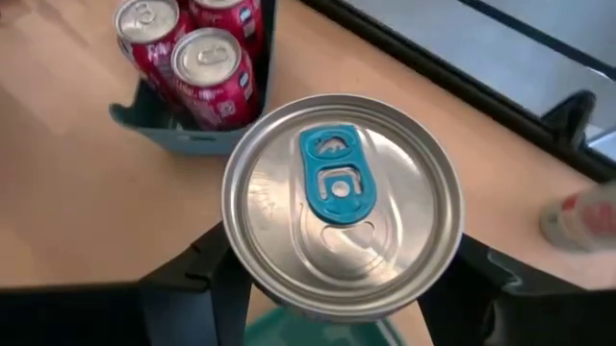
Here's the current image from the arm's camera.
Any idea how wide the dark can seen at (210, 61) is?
The breadth of the dark can seen at (210, 61) is about 6.3 centimetres.

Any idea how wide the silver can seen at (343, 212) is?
The breadth of the silver can seen at (343, 212) is about 5.7 centimetres.

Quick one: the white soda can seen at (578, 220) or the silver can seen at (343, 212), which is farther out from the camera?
Of the silver can seen at (343, 212) and the white soda can seen at (578, 220), the more remote from the camera is the white soda can.

